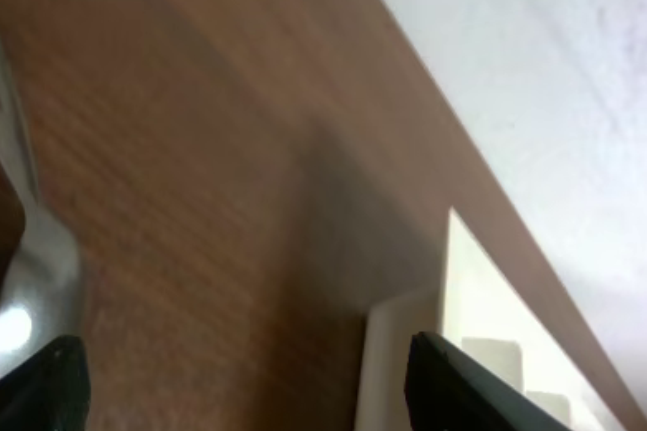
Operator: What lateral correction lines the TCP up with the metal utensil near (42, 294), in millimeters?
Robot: left: 49
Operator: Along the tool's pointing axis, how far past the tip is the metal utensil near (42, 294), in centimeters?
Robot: 3.2
